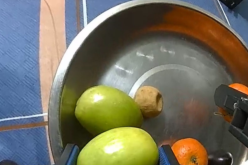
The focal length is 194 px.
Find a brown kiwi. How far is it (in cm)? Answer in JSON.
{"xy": [149, 101], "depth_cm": 15.4}
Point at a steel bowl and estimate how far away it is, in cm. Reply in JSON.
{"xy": [232, 39], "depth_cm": 18.5}
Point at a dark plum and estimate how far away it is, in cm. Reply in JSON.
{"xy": [220, 160], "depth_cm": 15.5}
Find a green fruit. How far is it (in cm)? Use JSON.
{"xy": [118, 159], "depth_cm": 9.9}
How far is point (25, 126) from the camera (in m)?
0.148
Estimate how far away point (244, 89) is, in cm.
14.5
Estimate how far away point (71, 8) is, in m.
0.180
